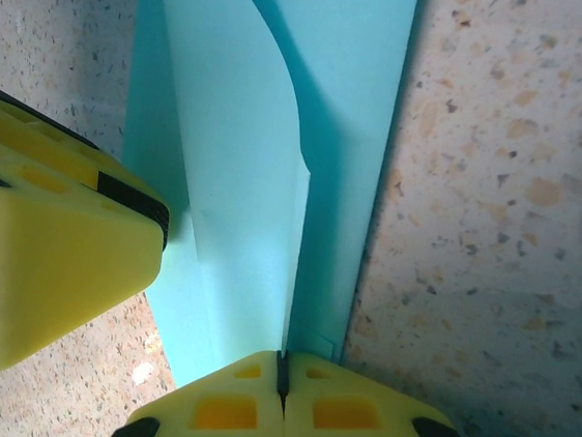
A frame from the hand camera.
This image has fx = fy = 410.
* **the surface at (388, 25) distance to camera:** 74mm
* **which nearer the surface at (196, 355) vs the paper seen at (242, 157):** the paper seen at (242, 157)
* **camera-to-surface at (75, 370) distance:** 181mm
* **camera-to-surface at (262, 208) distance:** 96mm
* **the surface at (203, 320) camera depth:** 117mm
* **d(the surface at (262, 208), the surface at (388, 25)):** 47mm
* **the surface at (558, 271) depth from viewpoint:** 62mm
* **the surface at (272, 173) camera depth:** 94mm
